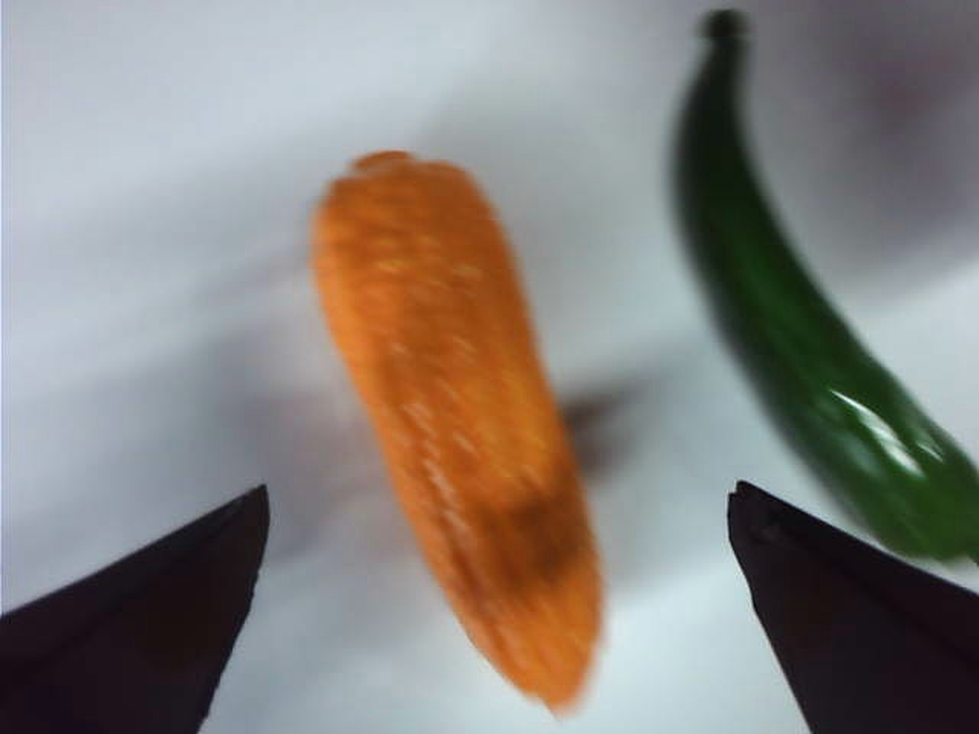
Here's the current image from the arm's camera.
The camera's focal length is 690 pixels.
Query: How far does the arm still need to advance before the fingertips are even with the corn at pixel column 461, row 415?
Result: approximately 1.7 centimeters
